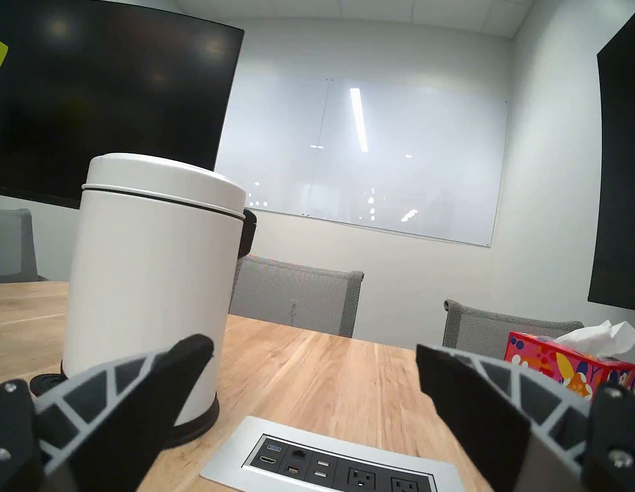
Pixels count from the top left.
(1) Point column 467, row 89 is how far from the camera (meters)? Digits only.
Solution: 2.506
(2) distance camera point column 543, row 398
(in meters) Digits only.
Solution: 0.065
(3) At what distance from the camera does point column 107, row 259 appear (meters)? Digits only.
Solution: 0.257
